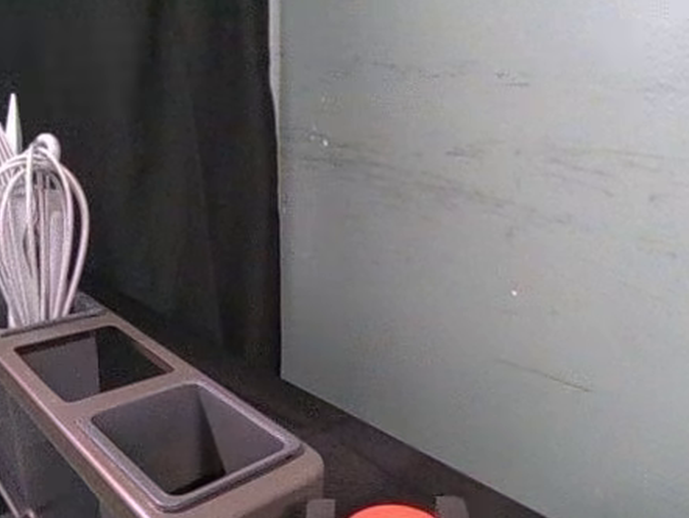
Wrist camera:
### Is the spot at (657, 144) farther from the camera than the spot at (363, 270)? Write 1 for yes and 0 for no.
0

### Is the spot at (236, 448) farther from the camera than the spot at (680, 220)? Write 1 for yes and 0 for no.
0

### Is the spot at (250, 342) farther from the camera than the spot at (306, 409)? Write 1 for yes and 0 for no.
1

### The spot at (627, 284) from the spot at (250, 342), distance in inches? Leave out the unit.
23.4

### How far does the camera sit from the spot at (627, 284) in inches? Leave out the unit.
25.4

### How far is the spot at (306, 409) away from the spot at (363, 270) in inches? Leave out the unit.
15.6

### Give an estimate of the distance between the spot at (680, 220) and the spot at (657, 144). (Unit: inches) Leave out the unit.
3.1

